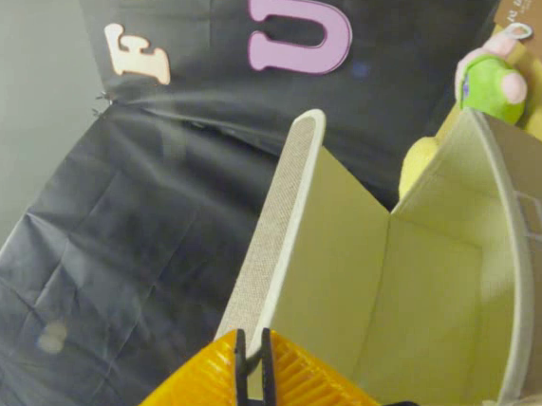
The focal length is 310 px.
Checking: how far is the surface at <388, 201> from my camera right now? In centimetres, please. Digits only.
108.5
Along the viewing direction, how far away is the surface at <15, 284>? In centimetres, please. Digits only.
71.2
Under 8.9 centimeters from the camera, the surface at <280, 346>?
No.
